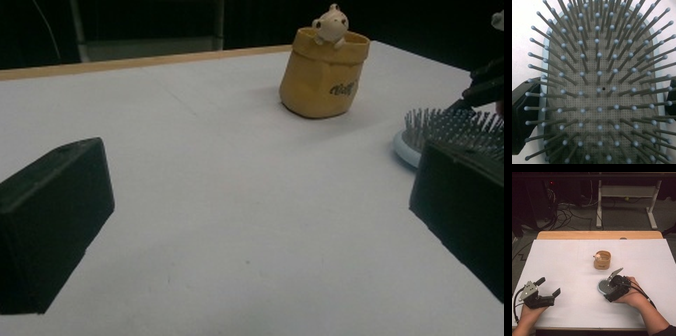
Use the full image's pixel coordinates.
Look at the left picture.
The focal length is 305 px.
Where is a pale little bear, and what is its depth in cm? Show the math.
Position in the image: (331, 23)
Edge pixels: (321, 17), (344, 44)
Apparent size = √((344 - 321)² + (44 - 17)²) = 35 px
True size ≈ 3.3 cm
Depth = focal length · true size / apparent size = 305 · 3.3 / 35 = 28.8 cm
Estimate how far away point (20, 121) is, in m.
0.257
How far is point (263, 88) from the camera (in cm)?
37.8
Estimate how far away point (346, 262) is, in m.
0.172
